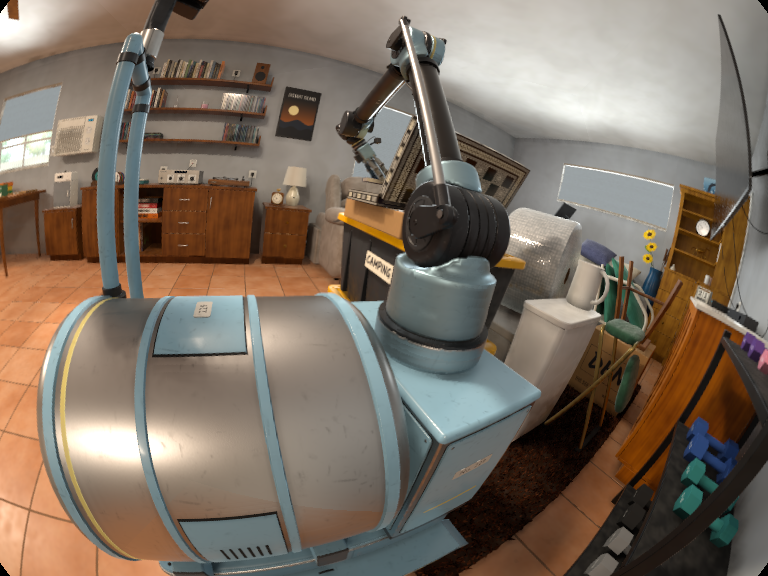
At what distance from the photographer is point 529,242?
3.668 feet

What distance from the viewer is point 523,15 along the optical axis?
1.152 meters

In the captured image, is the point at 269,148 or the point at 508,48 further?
the point at 269,148

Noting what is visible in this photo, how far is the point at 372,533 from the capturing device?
1.420 ft

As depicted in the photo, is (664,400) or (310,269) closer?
(664,400)

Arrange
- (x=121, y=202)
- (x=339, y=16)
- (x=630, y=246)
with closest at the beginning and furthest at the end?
(x=339, y=16) → (x=121, y=202) → (x=630, y=246)

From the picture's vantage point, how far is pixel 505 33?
1.454 m

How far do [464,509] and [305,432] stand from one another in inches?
31.26

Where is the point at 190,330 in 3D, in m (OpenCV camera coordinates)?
(-0.217, 0.048, 0.266)

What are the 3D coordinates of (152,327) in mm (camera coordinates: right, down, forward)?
(-263, 45, 246)

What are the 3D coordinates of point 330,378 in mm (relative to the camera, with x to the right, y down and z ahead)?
(-58, 98, 293)

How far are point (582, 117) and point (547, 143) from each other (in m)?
1.296

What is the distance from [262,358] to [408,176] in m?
0.666

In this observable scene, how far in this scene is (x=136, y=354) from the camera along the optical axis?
21.4 cm

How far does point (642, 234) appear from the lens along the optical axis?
2483mm

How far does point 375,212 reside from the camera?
3.000 ft

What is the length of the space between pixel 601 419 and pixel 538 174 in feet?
12.995

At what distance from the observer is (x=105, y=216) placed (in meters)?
0.270

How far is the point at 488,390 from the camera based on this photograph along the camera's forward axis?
0.392m

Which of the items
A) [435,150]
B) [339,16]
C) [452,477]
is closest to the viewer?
[435,150]

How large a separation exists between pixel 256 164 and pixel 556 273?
2957 mm

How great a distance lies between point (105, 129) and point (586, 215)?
176.17 inches

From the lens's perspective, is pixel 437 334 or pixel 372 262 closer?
pixel 437 334
